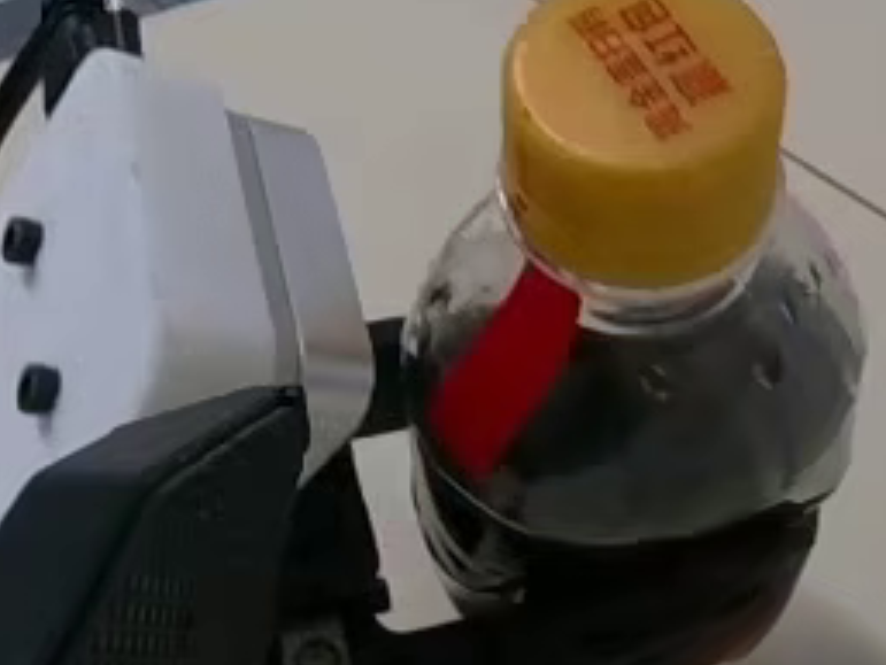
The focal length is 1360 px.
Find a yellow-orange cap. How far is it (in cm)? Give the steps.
Location: (639, 115)
Opposite edges: (505, 134), (780, 134)
Size in the image = 780 - 505 = 275 px
Actual size ≈ 2.6 cm
Distance from the camera = focal length · actual size / size in the image = 1360 · 2.6 / 275 = 12.9 cm
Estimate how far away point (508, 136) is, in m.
0.132
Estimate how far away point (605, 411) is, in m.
0.150
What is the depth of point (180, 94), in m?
0.145
